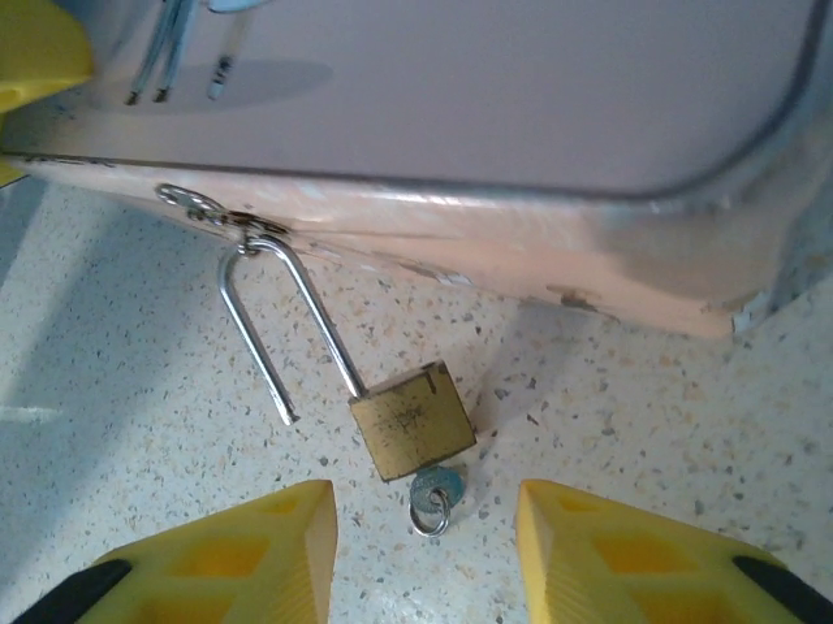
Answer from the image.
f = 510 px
> If the camera's axes are x right, y up, z backward, what are the coordinates of the brass padlock relative to the camera, in m?
(-0.001, -0.028, -0.140)
> Measured from the gripper fingertips, where does the small grey key sit? Use m and the camera axes x right, y up, z backward, and give x, y, z.
(0.003, -0.015, -0.058)
